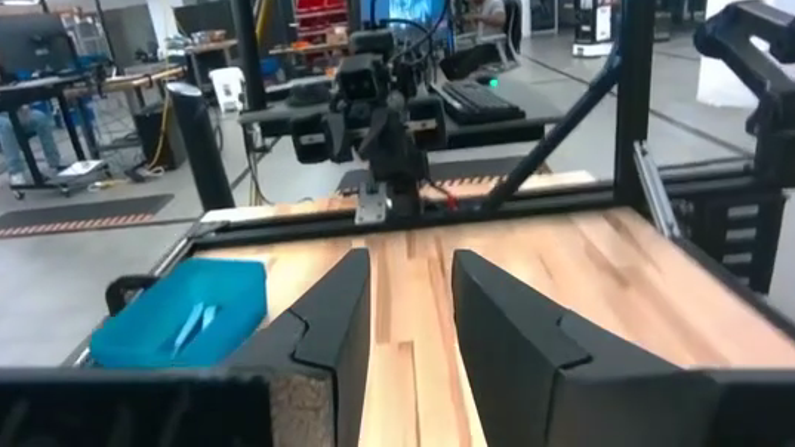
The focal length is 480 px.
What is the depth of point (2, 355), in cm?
204.9
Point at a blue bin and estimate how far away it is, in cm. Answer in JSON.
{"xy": [213, 283], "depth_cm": 64.4}
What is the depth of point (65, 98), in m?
4.15
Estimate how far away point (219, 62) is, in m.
5.87
